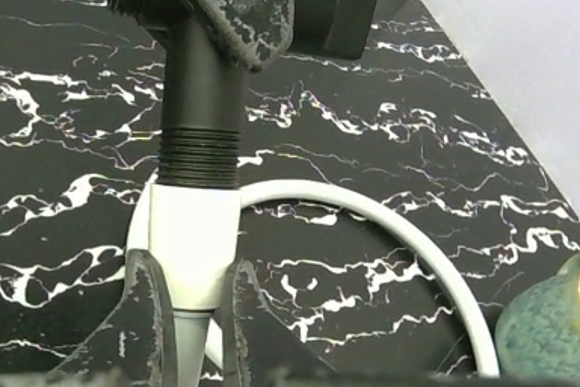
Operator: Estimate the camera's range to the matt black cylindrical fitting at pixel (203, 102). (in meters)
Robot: Depth: 0.132 meters.
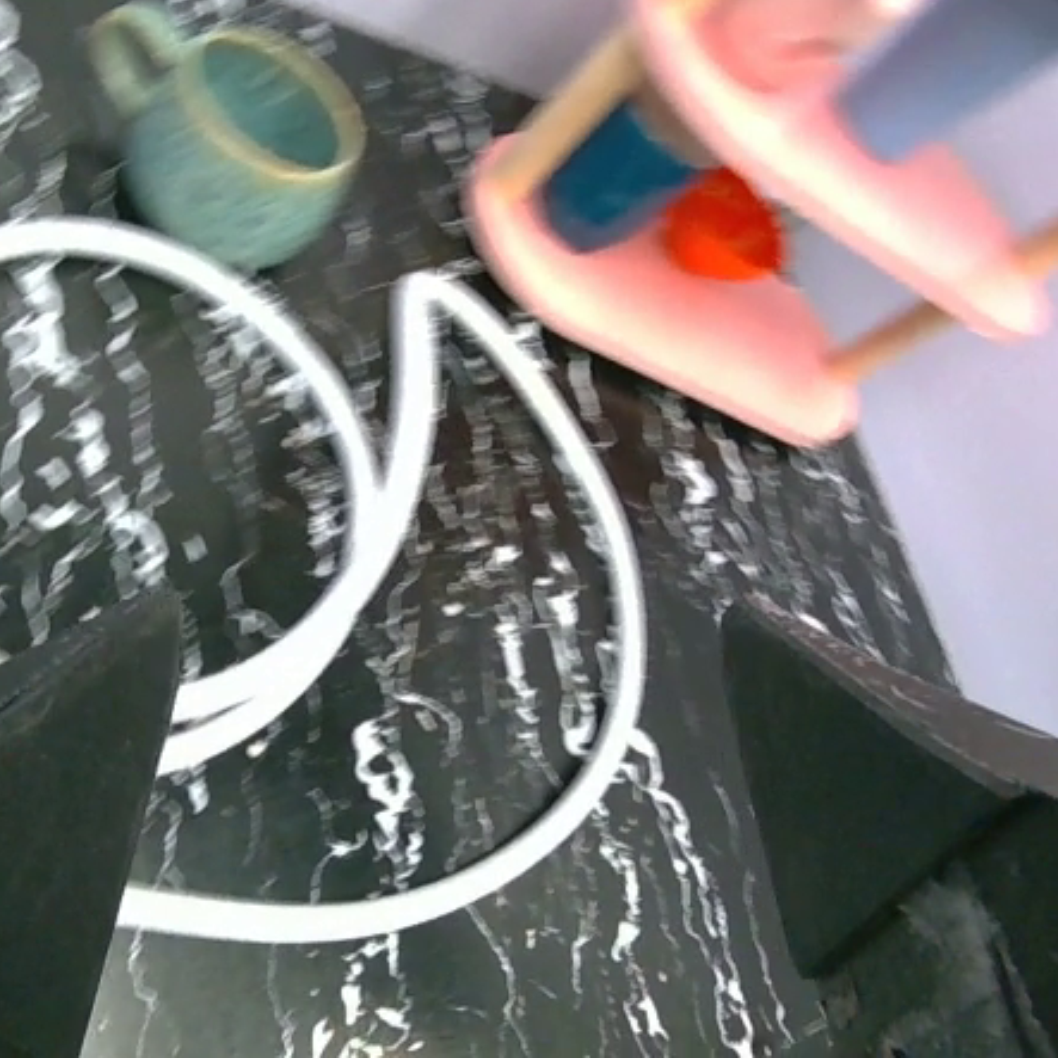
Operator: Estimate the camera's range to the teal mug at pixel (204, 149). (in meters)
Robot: Depth: 0.436 meters.
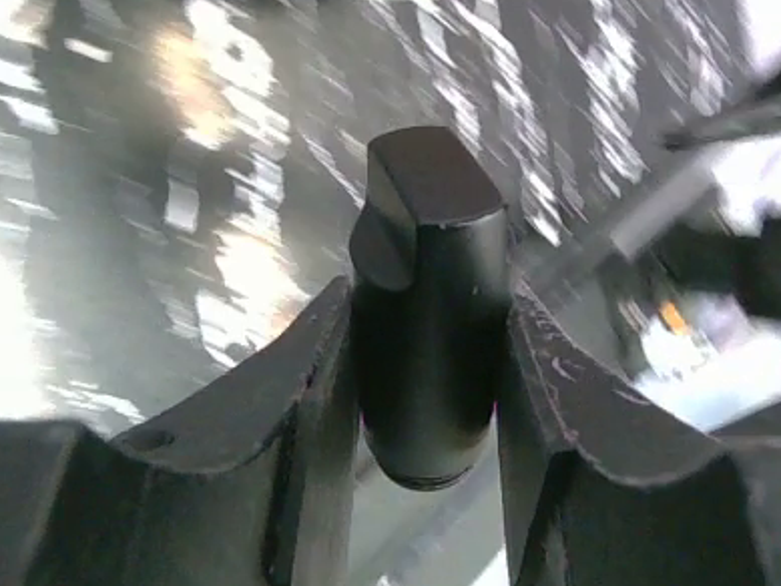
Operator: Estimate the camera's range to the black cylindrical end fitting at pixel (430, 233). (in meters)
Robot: Depth: 0.102 meters.
